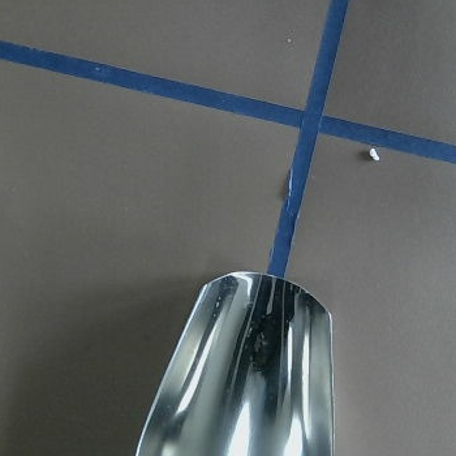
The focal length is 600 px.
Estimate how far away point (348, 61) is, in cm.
34.2
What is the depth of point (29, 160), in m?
0.338
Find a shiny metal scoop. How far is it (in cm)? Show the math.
Location: (235, 447)
Opposite edges: (146, 421), (332, 421)
Size in pixels = 332 − 146 = 186 px
Physical size ≈ 9.7 cm
Distance from the camera = focal length × physical size ÷ size in pixels = 600 × 9.7 ÷ 186 = 31.3 cm
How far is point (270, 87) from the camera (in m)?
0.340
